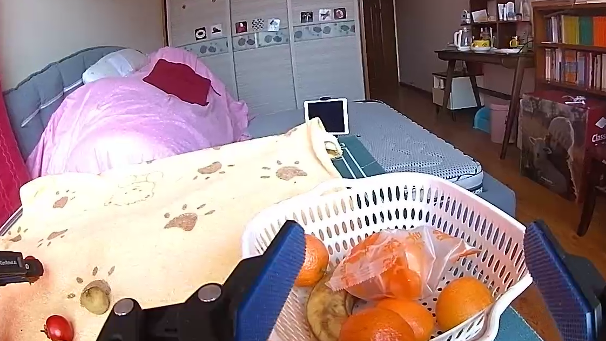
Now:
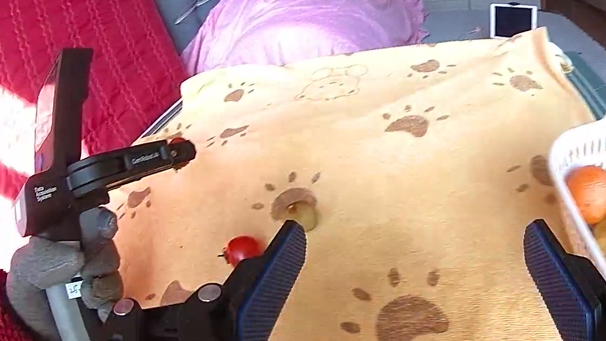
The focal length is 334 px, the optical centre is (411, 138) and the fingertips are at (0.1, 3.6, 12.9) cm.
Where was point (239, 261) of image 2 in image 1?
[57, 337]
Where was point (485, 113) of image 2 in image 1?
[245, 204]
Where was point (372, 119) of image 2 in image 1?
[156, 218]
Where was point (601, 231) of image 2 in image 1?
[316, 291]
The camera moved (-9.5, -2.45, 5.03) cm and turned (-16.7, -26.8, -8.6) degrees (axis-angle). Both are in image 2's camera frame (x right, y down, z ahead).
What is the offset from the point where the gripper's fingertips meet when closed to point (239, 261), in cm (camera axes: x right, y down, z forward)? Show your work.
In image 1: (57, 337)
Lens distortion: too large to triangulate
Depth ≈ 21.5 cm
Right of the camera ≈ -12.9 cm
Down from the camera ≈ 9.3 cm
From the fingertips = (right, down, depth) - fingertips = (-12.9, 9.3, 21.5) - (0.1, 3.6, 12.9) = (-13.0, 5.7, 8.6) cm
Between the fingers? no
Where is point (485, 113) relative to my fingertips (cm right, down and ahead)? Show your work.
In image 1: (245, 204)
Lens distortion: too large to triangulate
Depth ≈ 36.2 cm
Right of the camera ≈ 8.2 cm
Down from the camera ≈ -2.7 cm
From the fingertips = (right, down, depth) - fingertips = (8.2, -2.7, 36.2) - (0.1, 3.6, 12.9) = (8.1, -6.3, 23.3) cm
Between the fingers? no
